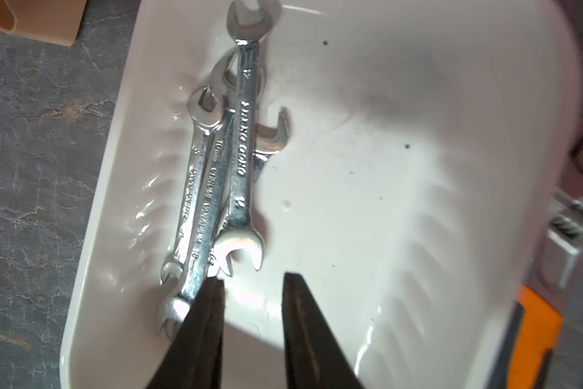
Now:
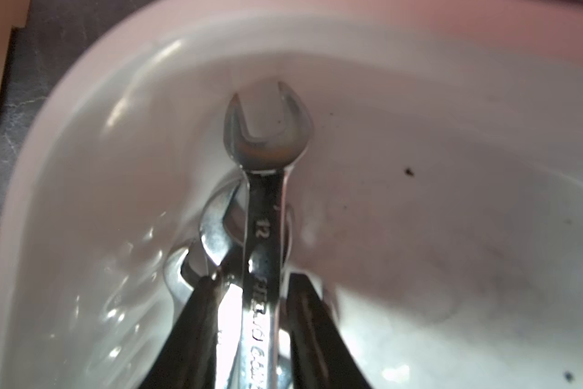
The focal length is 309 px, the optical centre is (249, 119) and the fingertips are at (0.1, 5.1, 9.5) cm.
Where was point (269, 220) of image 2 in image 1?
[251, 69]
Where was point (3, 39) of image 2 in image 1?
out of view
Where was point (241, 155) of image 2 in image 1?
[237, 33]
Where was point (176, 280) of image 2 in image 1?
[195, 111]
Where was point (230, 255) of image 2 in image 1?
[227, 92]
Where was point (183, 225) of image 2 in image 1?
[200, 81]
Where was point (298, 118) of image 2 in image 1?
[266, 12]
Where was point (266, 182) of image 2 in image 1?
[249, 48]
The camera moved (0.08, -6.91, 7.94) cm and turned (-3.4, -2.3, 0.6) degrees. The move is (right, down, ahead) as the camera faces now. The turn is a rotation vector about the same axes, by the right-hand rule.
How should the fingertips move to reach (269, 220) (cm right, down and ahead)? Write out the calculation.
Same point in image 1: (251, 69)
Lens distortion: small
With the camera's turn undone = (251, 69) rotated by (3.4, 2.3, -0.6) degrees = (263, 50)
Disparity in y = 50 - 220 = -170 px
Pixels from centre = 50 - 119 = -69 px
Depth = (focal length · move down - pixels from centre · move ahead) / disparity = (309 · (-6.91) - (-69) · 7.94) / (-170) = (-2135.19 - (-547.86)) / (-170) = -1587.33 / (-170) = 9.3 cm
Right of the camera ≈ 0.6 cm
Down from the camera ≈ 2.8 cm
Offset = (right, down, depth) - fingertips = (0.6, 2.8, 9.3) - (0.1, 5.1, 9.5) = (0.5, -2.3, -0.2) cm
Between the fingers? no
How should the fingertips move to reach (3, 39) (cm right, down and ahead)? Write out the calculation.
Same point in image 1: out of view, so can't triangulate
Estimated depth ≈ 12.8 cm
Right of the camera ≈ -10.2 cm
Down from the camera ≈ -3.1 cm
Offset = (right, down, depth) - fingertips = (-10.2, -3.1, 12.8) - (0.1, 5.1, 9.5) = (-10.3, -8.2, 3.3) cm
Between the fingers? no
